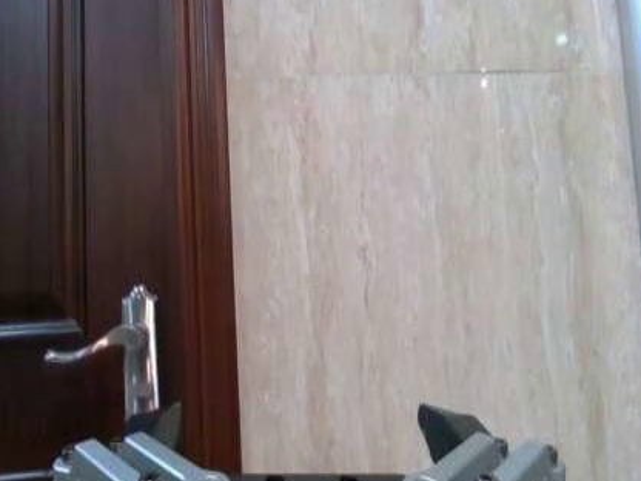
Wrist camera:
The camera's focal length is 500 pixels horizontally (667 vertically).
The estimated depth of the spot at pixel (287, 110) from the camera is 589 mm.
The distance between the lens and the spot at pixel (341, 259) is 585 mm.
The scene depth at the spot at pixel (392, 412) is 582 mm.
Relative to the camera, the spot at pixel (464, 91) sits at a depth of 633 mm.
